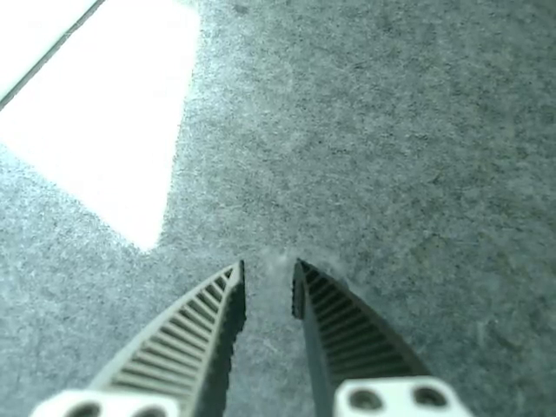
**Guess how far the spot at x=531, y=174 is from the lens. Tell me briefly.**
About 207 mm from the camera.

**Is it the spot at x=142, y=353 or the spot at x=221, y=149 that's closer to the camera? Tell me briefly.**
The spot at x=142, y=353 is nearer the lens.

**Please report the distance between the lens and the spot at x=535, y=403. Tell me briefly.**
The camera is 166 mm from the spot at x=535, y=403.

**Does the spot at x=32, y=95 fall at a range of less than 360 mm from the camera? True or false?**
True.

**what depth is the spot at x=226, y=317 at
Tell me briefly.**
The spot at x=226, y=317 sits about 110 mm away.

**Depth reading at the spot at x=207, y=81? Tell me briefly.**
About 234 mm.

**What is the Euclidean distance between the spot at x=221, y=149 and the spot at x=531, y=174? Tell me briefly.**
That's roughly 165 mm.

